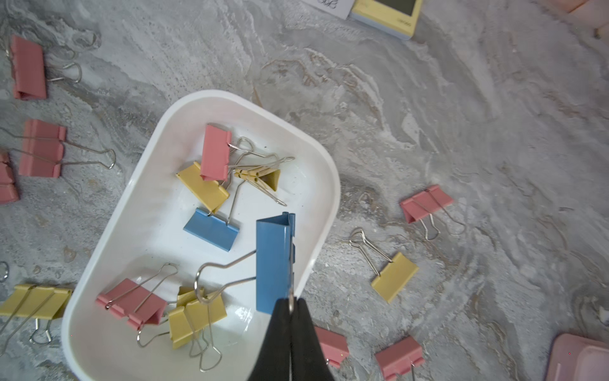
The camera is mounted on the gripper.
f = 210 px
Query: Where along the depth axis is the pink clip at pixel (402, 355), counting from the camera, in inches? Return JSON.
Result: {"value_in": 9.6}
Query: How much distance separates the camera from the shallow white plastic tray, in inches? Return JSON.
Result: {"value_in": 8.5}
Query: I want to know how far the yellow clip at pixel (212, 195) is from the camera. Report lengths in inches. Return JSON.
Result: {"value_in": 8.5}
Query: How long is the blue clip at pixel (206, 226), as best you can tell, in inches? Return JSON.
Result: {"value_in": 1.9}
